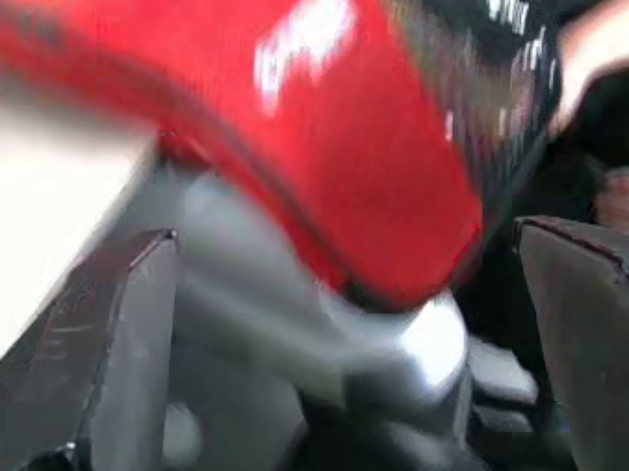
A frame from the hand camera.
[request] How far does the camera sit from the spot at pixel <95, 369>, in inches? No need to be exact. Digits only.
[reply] 3
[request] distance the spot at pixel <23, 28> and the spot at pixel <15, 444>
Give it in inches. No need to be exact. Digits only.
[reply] 4
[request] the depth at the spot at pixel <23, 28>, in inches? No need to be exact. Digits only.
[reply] 6
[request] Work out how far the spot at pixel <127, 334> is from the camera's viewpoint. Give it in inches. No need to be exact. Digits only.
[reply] 3
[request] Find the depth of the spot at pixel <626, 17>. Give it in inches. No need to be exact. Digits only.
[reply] 28
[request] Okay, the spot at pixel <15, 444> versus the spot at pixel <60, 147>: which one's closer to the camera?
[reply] spot at pixel <15, 444>
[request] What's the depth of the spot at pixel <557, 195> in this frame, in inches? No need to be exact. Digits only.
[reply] 26
